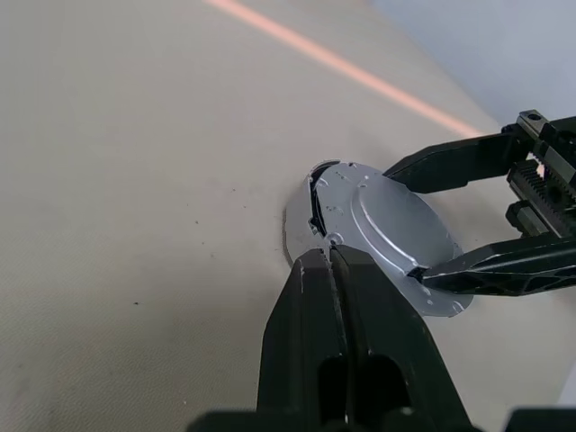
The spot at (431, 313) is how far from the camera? 6.1 inches
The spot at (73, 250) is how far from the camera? 5.0 inches
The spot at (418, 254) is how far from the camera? 6.5 inches
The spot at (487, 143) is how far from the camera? 7.6 inches
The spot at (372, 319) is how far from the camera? 2.6 inches
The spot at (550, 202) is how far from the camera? 6.8 inches
